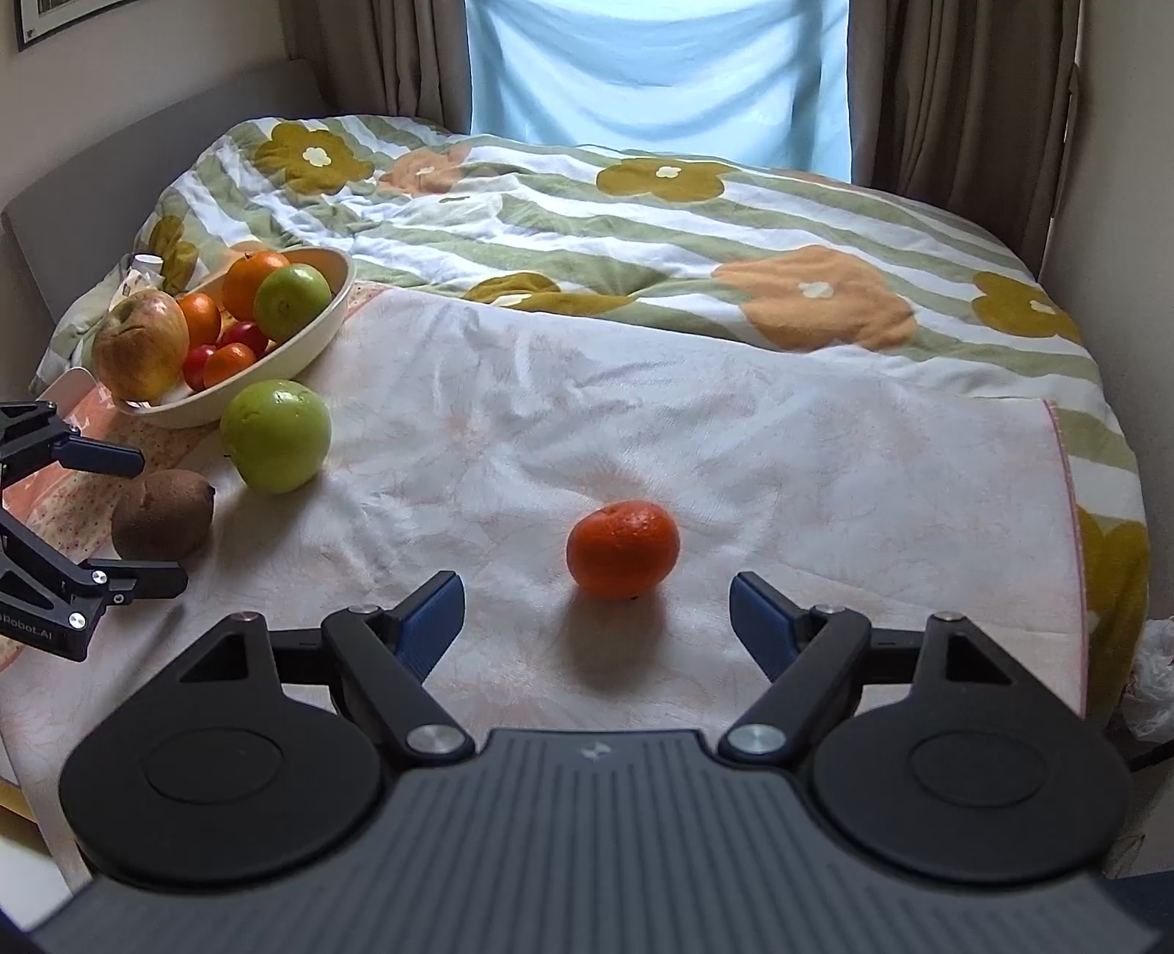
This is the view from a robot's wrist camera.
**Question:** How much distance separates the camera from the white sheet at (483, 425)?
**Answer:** Estimated at 10.3 inches.

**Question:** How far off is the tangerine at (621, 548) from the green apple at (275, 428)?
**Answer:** It's about 6.2 inches.

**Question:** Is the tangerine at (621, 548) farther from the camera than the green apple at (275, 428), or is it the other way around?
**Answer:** The green apple, by depth.

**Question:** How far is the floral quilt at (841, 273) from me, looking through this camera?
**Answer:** Estimated at 27.9 inches.

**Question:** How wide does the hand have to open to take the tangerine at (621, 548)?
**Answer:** It's about 1.6 inches across.

